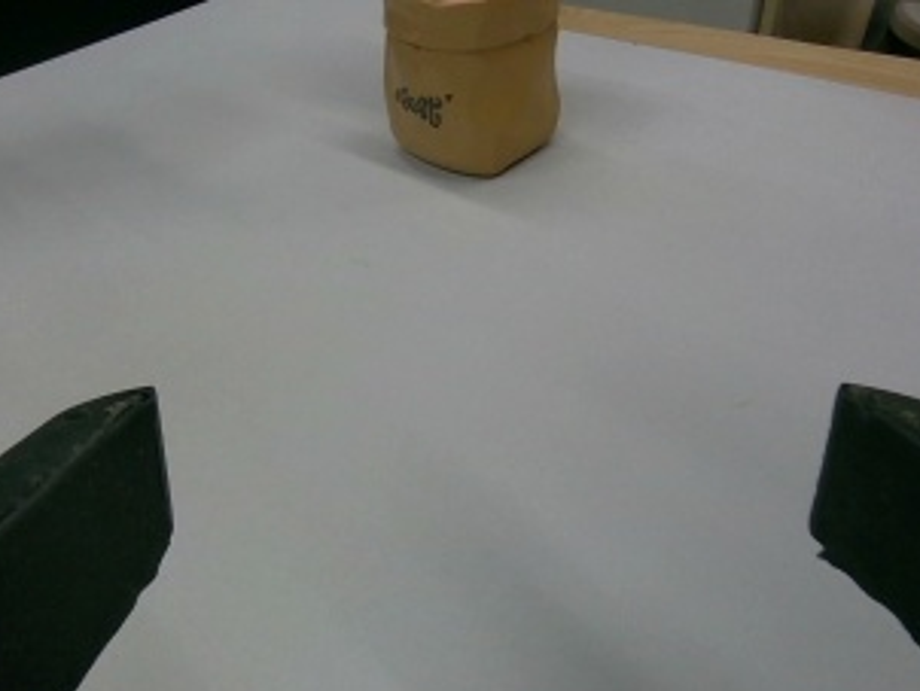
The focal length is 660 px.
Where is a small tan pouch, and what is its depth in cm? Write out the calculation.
Position in the image: (470, 95)
Endpoints: (385, 88), (555, 88)
Span in pixels = 555 - 385 = 170 px
Actual span ~ 7.9 cm
Distance from the camera = focal length * actual span / span in pixels = 660 * 7.9 / 170 = 30.7 cm
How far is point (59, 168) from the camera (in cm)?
38.3
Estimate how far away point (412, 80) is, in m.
0.292
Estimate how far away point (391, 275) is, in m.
0.265
